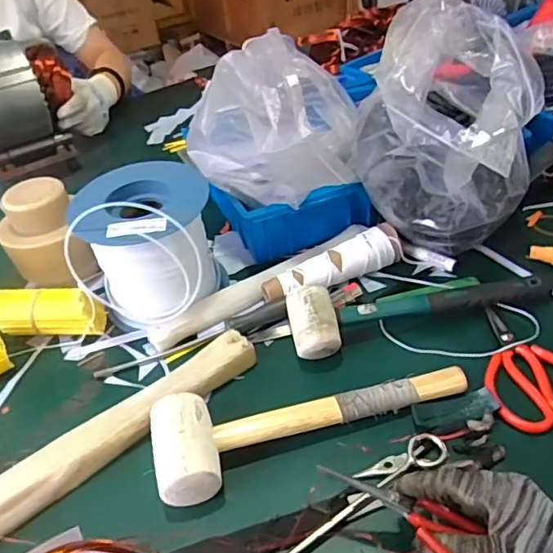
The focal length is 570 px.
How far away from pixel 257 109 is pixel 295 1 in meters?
2.164

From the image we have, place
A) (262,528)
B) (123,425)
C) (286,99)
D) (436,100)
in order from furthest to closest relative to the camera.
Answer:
(436,100) → (286,99) → (123,425) → (262,528)

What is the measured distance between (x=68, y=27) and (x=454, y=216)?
3.092 feet

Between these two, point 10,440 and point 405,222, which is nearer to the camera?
point 10,440

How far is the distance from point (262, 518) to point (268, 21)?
251.3 centimetres

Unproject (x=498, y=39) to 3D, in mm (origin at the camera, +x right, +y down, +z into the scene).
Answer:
(231, -246, 593)

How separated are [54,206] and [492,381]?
0.525 metres

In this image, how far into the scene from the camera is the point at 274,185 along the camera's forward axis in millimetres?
696

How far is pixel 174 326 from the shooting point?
0.622 metres

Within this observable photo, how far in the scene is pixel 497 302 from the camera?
600 millimetres

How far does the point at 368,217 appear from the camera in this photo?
74.1 centimetres

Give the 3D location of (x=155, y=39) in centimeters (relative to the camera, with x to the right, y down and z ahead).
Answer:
(-55.7, -109.4, 266.8)

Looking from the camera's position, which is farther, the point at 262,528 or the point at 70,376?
the point at 70,376

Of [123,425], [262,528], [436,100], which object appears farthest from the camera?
[436,100]

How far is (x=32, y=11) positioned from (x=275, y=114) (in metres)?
0.788

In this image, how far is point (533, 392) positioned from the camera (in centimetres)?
52.5

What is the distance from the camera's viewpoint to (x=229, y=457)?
510 mm

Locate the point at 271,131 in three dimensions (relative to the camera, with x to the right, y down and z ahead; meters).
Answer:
(-0.005, -0.154, 0.606)

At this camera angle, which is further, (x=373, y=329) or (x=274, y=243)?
(x=274, y=243)

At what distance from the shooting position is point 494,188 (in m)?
0.608

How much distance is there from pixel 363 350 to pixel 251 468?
0.172 meters

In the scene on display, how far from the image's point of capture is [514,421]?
1.674ft

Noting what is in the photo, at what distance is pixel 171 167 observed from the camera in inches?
25.02
